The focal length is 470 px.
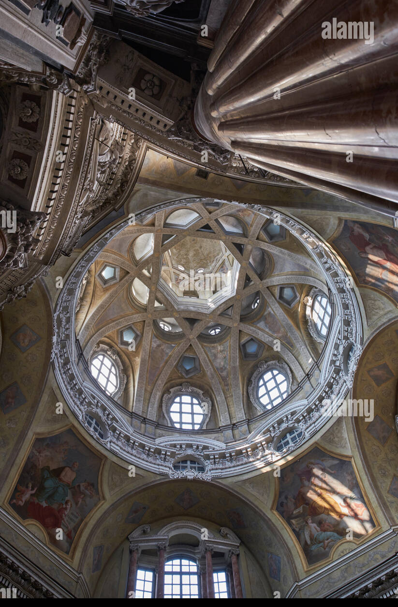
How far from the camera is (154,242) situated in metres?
18.6

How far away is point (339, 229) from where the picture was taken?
41.2 feet

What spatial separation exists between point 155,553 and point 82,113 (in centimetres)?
1370

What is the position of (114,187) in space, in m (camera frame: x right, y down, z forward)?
(-2.06, -2.85, 11.51)

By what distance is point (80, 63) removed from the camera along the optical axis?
767 cm

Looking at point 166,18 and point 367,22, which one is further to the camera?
point 166,18

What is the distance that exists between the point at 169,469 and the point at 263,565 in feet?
14.4

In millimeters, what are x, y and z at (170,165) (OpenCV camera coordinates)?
(-729, -3534, 12017)

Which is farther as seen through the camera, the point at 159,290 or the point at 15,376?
the point at 159,290

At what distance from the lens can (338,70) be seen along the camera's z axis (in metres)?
3.94

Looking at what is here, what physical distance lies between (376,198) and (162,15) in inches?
217

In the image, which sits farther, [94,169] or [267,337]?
[267,337]

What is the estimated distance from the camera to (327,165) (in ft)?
15.0

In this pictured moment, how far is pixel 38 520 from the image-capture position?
12.6 m

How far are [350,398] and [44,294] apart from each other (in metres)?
9.46

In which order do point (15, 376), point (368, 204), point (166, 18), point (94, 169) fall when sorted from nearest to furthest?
point (368, 204) < point (166, 18) < point (94, 169) < point (15, 376)

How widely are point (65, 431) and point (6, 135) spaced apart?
28.5 ft

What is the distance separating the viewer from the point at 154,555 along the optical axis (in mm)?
15510

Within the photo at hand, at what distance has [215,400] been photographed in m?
19.9

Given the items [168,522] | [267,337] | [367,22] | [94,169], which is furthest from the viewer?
[267,337]

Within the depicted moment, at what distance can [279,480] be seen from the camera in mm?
15412

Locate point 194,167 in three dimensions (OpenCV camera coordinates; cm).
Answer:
(-11, -339, 1170)

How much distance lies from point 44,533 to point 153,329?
9.60 meters
